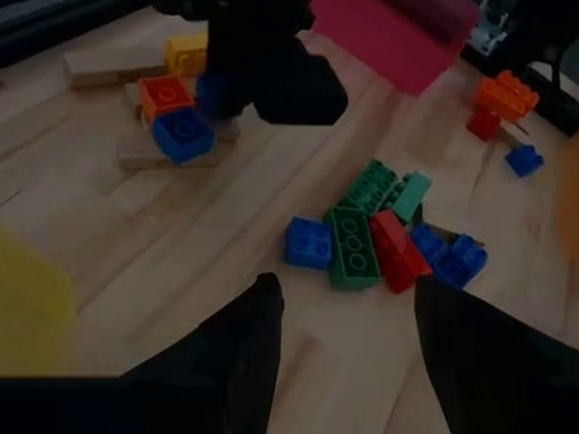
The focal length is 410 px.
1. Checking: how far is the spot at pixel 9,245 from my camera right now (inches)?
8.1 inches
2. Checking: how far is the spot at pixel 116,359 from my camera right now (inches)?
9.8 inches
3. Checking: how far is the spot at pixel 409,331 from my camera right now (inches)?
12.8 inches
4. Checking: how far is the spot at pixel 406,41 from my camera right now (inches)?
18.3 inches
5. Checking: how far is the spot at pixel 373,264 from my camera right now (inches)?
12.5 inches
